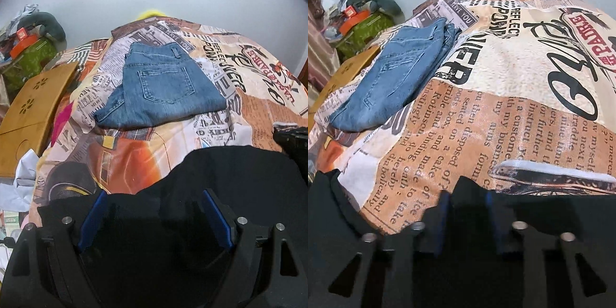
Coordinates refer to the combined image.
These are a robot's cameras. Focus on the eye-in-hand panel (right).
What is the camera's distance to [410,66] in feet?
0.798

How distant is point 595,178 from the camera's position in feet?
0.325

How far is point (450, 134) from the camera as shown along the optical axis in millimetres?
149

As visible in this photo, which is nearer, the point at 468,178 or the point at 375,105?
the point at 468,178

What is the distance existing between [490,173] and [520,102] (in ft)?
0.242

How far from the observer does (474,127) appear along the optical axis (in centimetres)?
14.7

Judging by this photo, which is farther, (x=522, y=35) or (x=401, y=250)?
(x=522, y=35)

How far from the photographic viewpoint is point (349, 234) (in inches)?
4.08

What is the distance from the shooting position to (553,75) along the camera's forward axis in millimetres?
133

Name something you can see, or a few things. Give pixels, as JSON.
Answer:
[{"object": "black pants", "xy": [575, 213]}]

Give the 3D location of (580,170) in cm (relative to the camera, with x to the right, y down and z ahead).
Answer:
(9.8, 1.3, 10.7)

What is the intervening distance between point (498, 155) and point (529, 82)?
0.082m

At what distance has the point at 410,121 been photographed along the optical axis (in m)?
0.156

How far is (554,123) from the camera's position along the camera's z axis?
0.125 metres

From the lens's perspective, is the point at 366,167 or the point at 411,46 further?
the point at 411,46

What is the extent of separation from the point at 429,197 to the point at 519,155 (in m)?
0.082

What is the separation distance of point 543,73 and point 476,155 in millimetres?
113

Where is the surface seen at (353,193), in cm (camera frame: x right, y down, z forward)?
(-11.2, 4.0, 13.4)
